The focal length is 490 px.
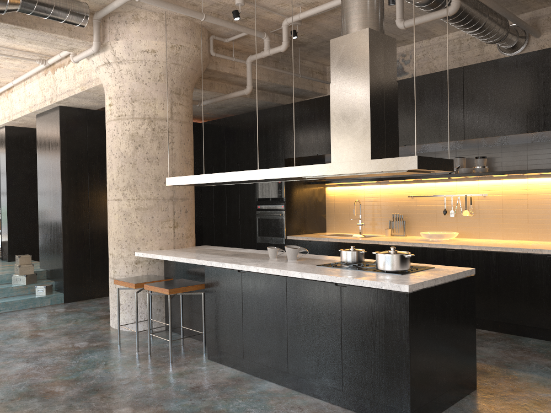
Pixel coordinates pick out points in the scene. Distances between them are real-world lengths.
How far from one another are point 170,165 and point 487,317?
159 inches

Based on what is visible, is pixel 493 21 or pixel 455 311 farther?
pixel 493 21

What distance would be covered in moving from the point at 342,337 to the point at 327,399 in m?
0.53

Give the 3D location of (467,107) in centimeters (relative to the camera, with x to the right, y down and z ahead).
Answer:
(220, -114, 562)

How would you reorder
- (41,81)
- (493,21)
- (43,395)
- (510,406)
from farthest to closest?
(41,81)
(493,21)
(43,395)
(510,406)

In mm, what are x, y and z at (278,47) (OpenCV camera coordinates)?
(34, -1953, 6019)

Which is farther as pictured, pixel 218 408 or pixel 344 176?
pixel 344 176

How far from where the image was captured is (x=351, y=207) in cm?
805

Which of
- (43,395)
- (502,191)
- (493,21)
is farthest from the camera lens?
(502,191)

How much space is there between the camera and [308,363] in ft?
12.3

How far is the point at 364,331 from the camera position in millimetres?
3367

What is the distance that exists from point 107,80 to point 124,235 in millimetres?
1866

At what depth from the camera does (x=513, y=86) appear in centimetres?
525

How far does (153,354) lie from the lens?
4853 mm

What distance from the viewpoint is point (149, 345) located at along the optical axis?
487cm

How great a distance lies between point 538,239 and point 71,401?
5.44 metres

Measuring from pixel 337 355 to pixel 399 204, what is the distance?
428 centimetres

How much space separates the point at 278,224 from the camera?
784 centimetres

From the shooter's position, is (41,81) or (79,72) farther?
(41,81)

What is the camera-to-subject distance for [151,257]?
5.35 metres

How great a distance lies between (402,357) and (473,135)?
3329 mm

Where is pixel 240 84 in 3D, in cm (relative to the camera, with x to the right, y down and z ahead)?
(-54, -189, 753)

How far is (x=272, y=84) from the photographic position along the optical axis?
757cm
